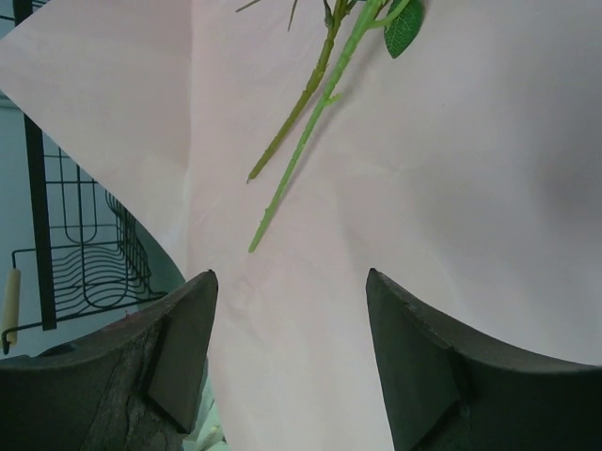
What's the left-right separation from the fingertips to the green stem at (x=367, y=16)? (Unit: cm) Around 3.8 cm to the right.
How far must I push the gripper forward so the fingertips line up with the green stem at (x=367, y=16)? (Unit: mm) 122 mm more.
